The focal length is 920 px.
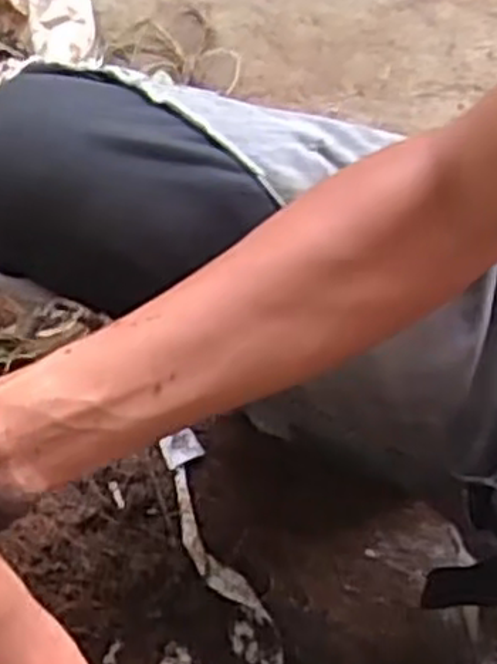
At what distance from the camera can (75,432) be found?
15.75 inches

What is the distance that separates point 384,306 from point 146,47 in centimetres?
59.3

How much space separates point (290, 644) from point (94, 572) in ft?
0.544

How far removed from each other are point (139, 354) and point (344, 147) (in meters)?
0.172

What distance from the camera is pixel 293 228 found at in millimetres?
426

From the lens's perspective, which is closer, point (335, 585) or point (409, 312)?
point (409, 312)

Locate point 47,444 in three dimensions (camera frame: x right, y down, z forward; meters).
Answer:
(-0.087, 0.048, 0.397)

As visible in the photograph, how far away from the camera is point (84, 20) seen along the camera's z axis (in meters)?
0.901

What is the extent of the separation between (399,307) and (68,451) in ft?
0.545

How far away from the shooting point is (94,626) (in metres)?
0.741

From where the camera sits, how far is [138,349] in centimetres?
40.6

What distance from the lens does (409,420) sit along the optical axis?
1.722 feet

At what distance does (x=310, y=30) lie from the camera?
94.6cm

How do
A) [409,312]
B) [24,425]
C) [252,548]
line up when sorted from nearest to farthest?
1. [24,425]
2. [409,312]
3. [252,548]

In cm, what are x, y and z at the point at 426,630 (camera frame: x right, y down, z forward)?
(14.0, 23.6, 77.6)

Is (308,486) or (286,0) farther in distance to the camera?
(286,0)

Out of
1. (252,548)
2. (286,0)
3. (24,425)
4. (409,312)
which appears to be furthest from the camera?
(286,0)

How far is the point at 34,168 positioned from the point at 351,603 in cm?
48.7

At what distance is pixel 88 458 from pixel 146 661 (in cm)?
39.7

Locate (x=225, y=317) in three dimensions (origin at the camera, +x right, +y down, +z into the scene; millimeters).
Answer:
(-11, -7, 412)

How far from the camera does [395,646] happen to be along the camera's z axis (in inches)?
30.40

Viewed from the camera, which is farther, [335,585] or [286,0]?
[286,0]

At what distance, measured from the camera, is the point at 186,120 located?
0.462 meters
